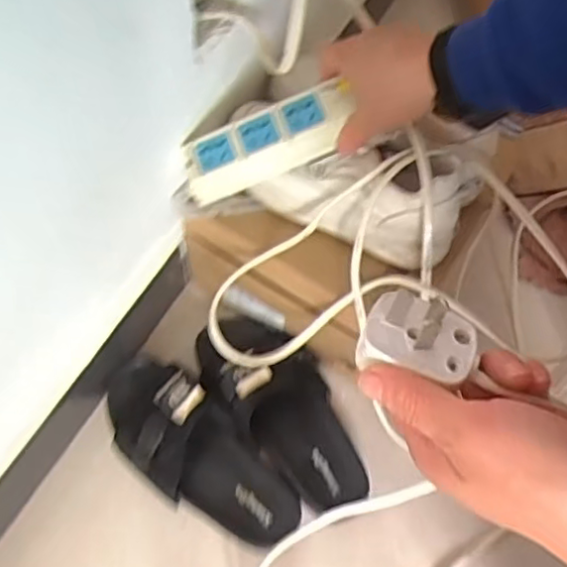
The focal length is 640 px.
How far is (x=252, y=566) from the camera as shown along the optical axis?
2.067 feet

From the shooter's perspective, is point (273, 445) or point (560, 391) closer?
point (273, 445)

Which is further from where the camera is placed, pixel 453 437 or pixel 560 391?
pixel 560 391

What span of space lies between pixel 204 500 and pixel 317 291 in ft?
0.80

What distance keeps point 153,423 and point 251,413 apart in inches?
3.86

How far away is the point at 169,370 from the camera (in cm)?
67.9

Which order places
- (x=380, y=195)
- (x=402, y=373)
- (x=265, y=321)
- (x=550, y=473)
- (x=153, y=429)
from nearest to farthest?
(x=550, y=473)
(x=402, y=373)
(x=380, y=195)
(x=153, y=429)
(x=265, y=321)

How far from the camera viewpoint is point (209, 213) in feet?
2.08

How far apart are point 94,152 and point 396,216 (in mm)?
281

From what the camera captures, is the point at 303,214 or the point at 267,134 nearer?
the point at 267,134

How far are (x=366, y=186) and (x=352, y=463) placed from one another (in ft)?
0.98

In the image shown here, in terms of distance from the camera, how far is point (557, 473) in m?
0.23

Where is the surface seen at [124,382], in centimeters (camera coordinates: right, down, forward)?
(-17.2, 10.7, 68.4)

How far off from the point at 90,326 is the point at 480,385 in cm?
43.0

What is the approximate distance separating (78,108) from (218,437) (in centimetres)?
36.1

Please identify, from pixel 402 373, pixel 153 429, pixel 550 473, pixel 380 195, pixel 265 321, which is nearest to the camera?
pixel 550 473

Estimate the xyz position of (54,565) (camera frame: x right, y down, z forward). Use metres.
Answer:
(-0.228, 0.280, 0.631)

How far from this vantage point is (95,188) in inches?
23.44

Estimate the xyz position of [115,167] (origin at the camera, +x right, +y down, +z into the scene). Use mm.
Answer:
(-159, -110, 592)

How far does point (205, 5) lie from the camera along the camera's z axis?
1.865 ft

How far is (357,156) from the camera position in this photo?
585mm

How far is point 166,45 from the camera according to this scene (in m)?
0.52

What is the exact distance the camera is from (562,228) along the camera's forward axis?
32.17 inches
